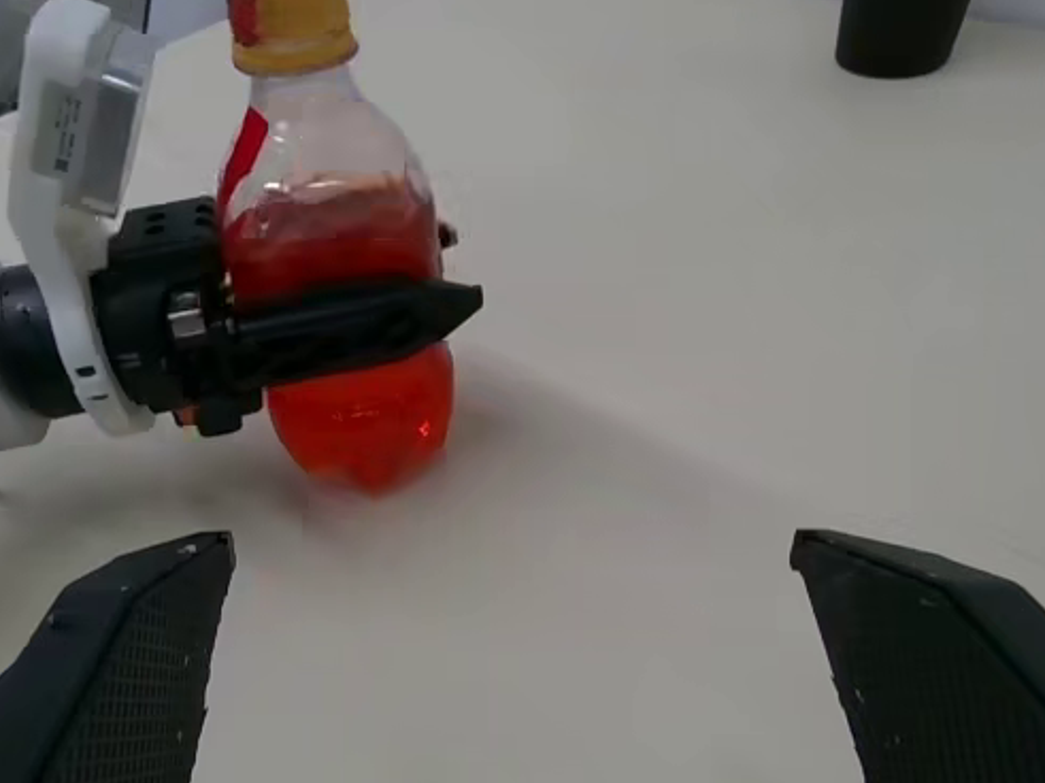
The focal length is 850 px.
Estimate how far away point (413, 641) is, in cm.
25.9
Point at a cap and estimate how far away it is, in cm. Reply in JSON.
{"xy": [290, 9], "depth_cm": 21.8}
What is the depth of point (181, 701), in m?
0.09
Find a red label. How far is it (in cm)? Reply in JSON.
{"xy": [252, 137], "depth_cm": 24.0}
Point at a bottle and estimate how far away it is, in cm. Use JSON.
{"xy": [322, 198], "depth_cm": 23.6}
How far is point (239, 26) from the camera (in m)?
0.22
